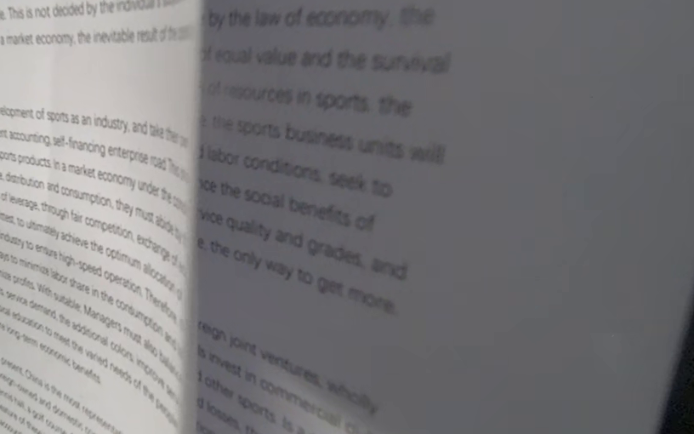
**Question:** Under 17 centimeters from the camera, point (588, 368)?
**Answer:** yes

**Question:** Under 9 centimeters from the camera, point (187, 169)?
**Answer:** no

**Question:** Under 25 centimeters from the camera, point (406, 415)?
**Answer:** yes

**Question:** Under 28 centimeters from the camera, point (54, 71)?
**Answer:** yes

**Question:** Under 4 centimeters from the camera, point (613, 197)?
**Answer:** no

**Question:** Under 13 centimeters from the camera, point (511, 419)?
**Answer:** yes

